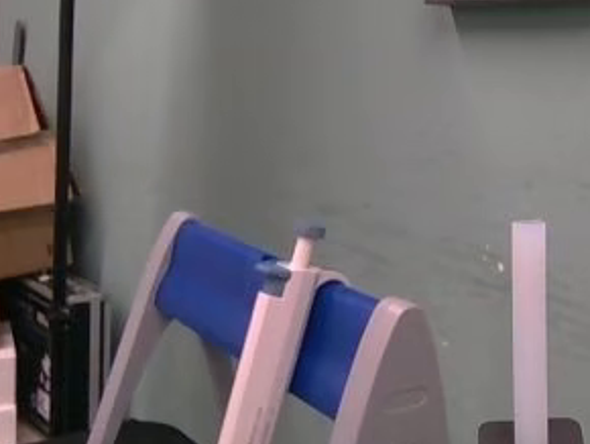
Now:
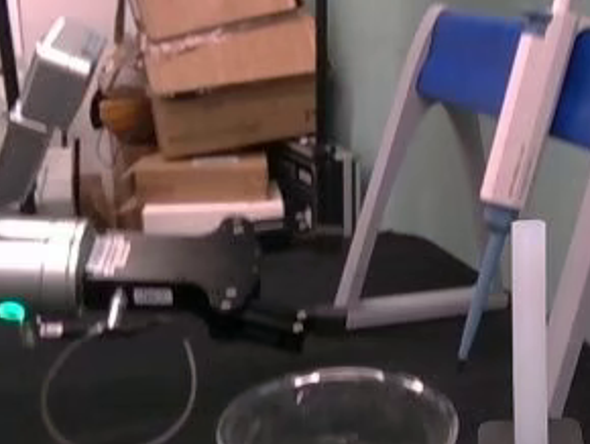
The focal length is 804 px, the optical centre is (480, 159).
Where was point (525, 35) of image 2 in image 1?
[263, 293]
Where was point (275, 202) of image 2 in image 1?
[6, 351]
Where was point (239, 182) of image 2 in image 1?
out of view
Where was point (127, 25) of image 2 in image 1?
out of view
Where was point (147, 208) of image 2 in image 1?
out of view
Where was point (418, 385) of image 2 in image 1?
out of view
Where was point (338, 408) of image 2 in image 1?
out of view
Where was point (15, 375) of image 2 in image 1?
out of view
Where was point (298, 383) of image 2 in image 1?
out of view
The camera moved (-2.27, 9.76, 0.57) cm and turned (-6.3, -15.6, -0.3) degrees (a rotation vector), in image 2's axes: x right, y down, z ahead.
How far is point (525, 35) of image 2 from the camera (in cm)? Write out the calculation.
In image 1: (263, 293)
Lens distortion: small
Without the rotation = (263, 293) rotated by (6.3, 15.6, 0.3) degrees = (488, 199)
Disparity in y = 199 - 35 = 164 px
Pixels from centre = 199 - 159 = 40 px
Depth = (focal length * move down - pixels from centre * move ahead) / disparity = (804 * 9.76 - 40 * 0.57) / 164 = (7847.04 - 22.8) / 164 = 7824.24 / 164 = 47.7 cm
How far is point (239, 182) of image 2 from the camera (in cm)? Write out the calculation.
In image 1: out of view, so can't triangulate
Depth by eye: about 181.3 cm
